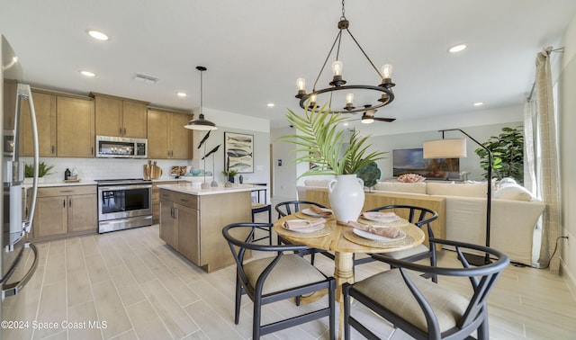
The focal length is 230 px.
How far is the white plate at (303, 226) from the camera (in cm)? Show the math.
Opposite edges: (282, 225), (324, 225)
Actual size: about 26.6 cm
Size in pixels = 324 - 282 = 42 px
Distance = focal length * actual size / size in pixels = 230 * 26.6 / 42 = 145.7 cm
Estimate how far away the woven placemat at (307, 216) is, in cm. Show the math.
Opposite edges: (294, 214), (334, 218)
Actual size: about 32.1 cm
Size in pixels = sqrt((334 - 294)^2 + (218 - 214)^2) = 40 px
Distance = focal length * actual size / size in pixels = 230 * 32.1 / 40 = 184.6 cm
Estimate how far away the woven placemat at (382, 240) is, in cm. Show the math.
Opposite edges: (343, 237), (414, 240)
Actual size: about 38.4 cm
Size in pixels = sqrt((414 - 343)^2 + (240 - 237)^2) = 71 px
Distance = focal length * actual size / size in pixels = 230 * 38.4 / 71 = 124.4 cm
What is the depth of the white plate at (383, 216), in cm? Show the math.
Opposite edges: (361, 216), (399, 217)
Actual size: about 28.8 cm
Size in pixels = sqrt((399 - 361)^2 + (217 - 216)^2) = 38 px
Distance = focal length * actual size / size in pixels = 230 * 28.8 / 38 = 174.3 cm
